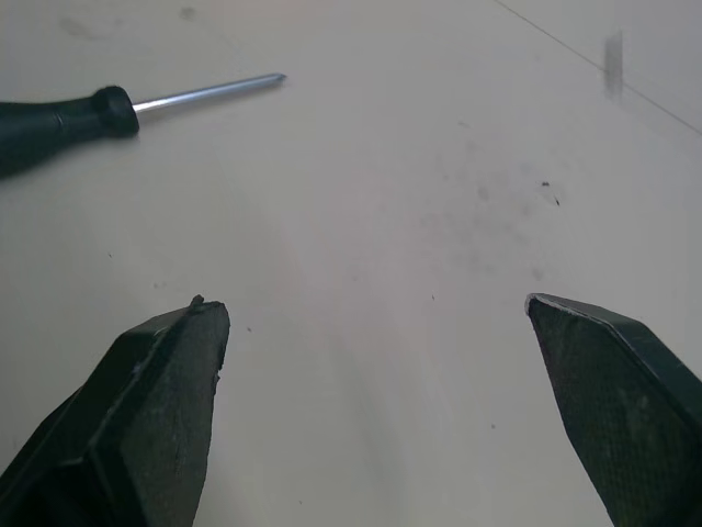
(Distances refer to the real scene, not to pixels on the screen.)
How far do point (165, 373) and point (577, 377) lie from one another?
2.86 inches

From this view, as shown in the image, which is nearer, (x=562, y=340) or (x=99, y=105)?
(x=562, y=340)

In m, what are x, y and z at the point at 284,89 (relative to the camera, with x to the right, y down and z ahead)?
(-0.035, -0.092, 0.221)

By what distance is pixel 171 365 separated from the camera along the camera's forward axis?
6.8cm

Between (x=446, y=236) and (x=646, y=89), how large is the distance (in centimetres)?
23.7

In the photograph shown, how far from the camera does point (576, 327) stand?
80mm

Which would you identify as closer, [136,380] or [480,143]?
[136,380]

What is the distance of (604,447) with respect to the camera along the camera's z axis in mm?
72

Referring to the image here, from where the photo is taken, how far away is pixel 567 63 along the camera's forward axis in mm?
306

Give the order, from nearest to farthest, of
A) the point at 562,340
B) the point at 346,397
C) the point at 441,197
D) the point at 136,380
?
the point at 136,380 < the point at 562,340 < the point at 346,397 < the point at 441,197

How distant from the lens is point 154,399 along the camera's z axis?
0.203 ft

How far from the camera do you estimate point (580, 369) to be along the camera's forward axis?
0.260ft

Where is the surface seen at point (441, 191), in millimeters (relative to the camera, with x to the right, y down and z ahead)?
(47, -40, 227)

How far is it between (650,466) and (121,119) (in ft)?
0.668

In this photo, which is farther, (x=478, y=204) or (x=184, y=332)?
(x=478, y=204)

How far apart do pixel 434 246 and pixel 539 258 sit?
2.42 inches

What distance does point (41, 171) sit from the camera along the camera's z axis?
0.175m

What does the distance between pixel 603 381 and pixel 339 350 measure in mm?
113

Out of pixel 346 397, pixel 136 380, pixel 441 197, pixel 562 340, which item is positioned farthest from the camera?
pixel 441 197

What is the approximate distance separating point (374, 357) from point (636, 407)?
0.387 ft

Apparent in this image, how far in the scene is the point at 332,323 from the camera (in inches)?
6.97

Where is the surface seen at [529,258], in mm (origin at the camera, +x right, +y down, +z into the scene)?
(94, -5, 226)

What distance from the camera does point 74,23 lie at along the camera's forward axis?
8.02 inches
